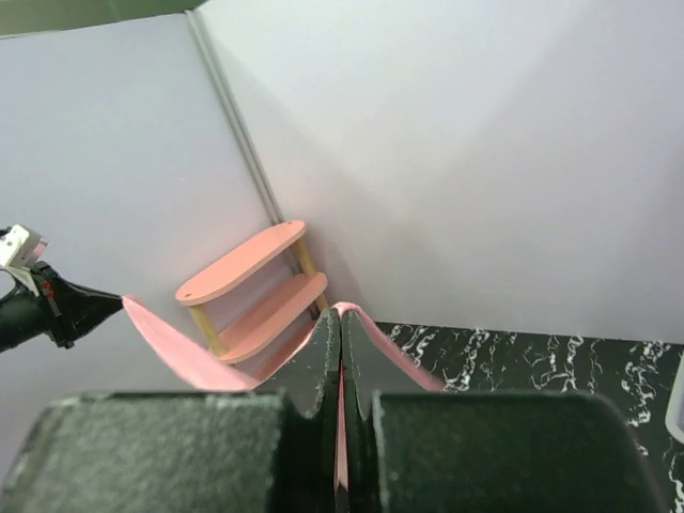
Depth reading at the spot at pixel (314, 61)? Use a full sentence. The camera sees the spot at pixel (314, 61) at a depth of 91.8 cm.
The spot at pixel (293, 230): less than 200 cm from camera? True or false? True.
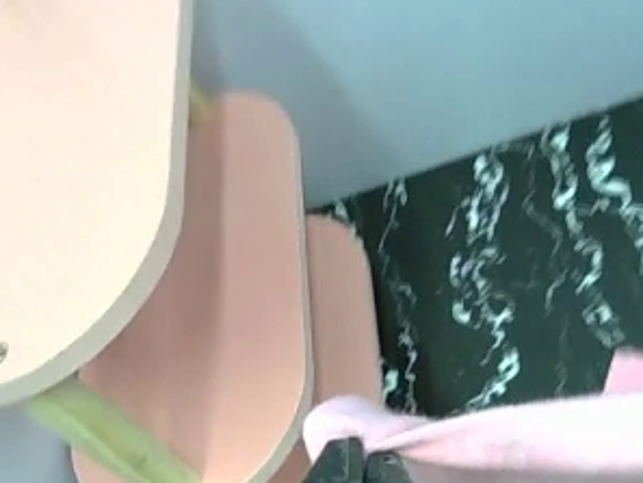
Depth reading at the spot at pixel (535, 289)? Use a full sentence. The camera sees the spot at pixel (535, 289) at a depth of 74.0 cm.
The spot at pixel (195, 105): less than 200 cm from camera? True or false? True.
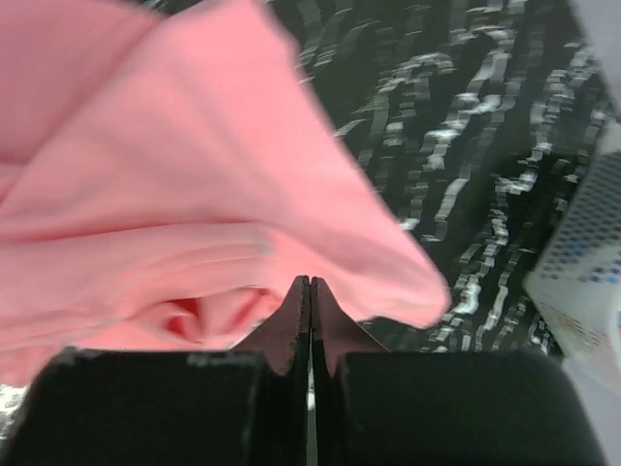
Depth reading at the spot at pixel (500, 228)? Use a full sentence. The camera sees the spot at pixel (500, 228) at a depth of 39.9 cm.
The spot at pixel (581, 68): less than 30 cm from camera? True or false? False.
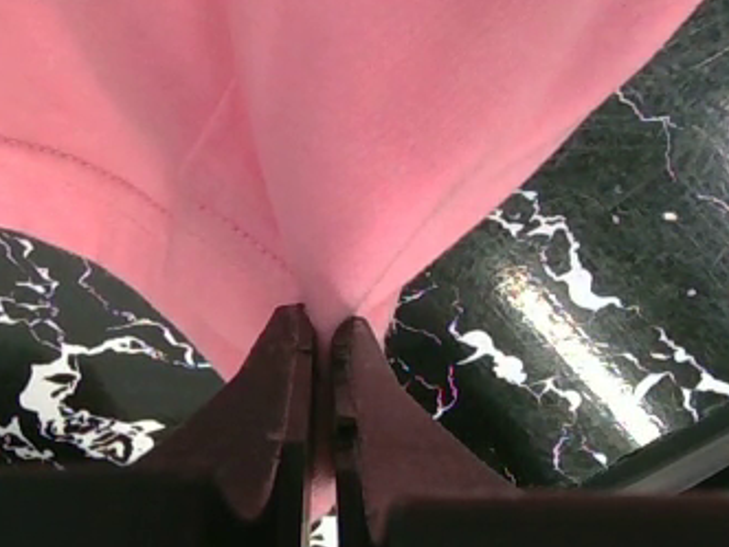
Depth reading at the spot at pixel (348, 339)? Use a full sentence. The camera sees the spot at pixel (348, 339) at a depth of 12.8 cm.
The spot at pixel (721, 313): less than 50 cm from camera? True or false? True.
